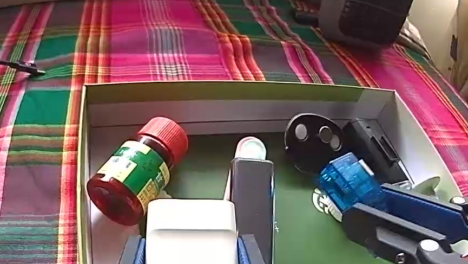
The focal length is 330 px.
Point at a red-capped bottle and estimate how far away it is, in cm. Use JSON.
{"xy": [136, 173], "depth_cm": 15.4}
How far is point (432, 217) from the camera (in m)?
0.128
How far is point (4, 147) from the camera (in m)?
0.191
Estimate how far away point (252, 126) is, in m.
0.225
